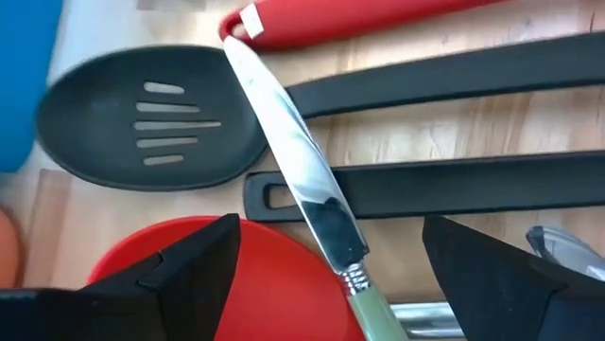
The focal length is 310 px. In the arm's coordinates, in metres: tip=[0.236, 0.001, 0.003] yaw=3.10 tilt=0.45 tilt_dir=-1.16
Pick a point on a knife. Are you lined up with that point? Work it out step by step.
Knife: pixel (303, 165)
Going straight down, the gripper lands at: (333, 226)
Offset right in the image ≈ -0.009 m
Offset up in the image ≈ 0.022 m
Image right, in the arm's axes = (cos(yaw), sin(yaw)) = (cos(3.10), sin(3.10)) = (-0.999, 0.042)
Image up, in the arm's axes = (-sin(yaw), cos(yaw)) = (-0.042, -0.999)
Move = offset right × image right + offset up × image up = -0.009 × (-0.999, 0.042) + 0.022 × (-0.042, -0.999) = (0.008, -0.022) m
New position = tip + move = (0.236, 0.001) + (0.008, -0.022) = (0.244, -0.021) m
Distance to move = √(0.008² + (-0.022)²) = 0.023 m
Lined up (within 0.02 m)? 0.023 ≥ 0.02, so no
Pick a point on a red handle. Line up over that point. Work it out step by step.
Red handle: pixel (303, 23)
Going straight down, the gripper lands at: (333, 226)
Offset right in the image ≈ -0.010 m
Offset up in the image ≈ 0.075 m
Image right, in the arm's axes = (cos(yaw), sin(yaw)) = (cos(3.10), sin(3.10)) = (-0.999, 0.042)
Image up, in the arm's axes = (-sin(yaw), cos(yaw)) = (-0.042, -0.999)
Move = offset right × image right + offset up × image up = -0.010 × (-0.999, 0.042) + 0.075 × (-0.042, -0.999) = (0.007, -0.075) m
New position = tip + move = (0.236, 0.001) + (0.007, -0.075) = (0.243, -0.074) m
Distance to move = √(0.007² + (-0.075)²) = 0.075 m
Lined up before moving (within 0.02 m)? 0.075 ≥ 0.02, so no
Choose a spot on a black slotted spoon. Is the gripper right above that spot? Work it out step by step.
Black slotted spoon: pixel (147, 127)
Going straight down, the gripper lands at: (333, 226)
Offset right in the image ≈ -0.079 m
Offset up in the image ≈ 0.040 m
Image right, in the arm's axes = (cos(yaw), sin(yaw)) = (cos(3.10), sin(3.10)) = (-0.999, 0.042)
Image up, in the arm's axes = (-sin(yaw), cos(yaw)) = (-0.042, -0.999)
Move = offset right × image right + offset up × image up = -0.079 × (-0.999, 0.042) + 0.040 × (-0.042, -0.999) = (0.077, -0.043) m
New position = tip + move = (0.236, 0.001) + (0.077, -0.043) = (0.313, -0.042) m
Distance to move = √(0.077² + (-0.043)²) = 0.088 m
Lined up (within 0.02 m)? 0.088 ≥ 0.02, so no
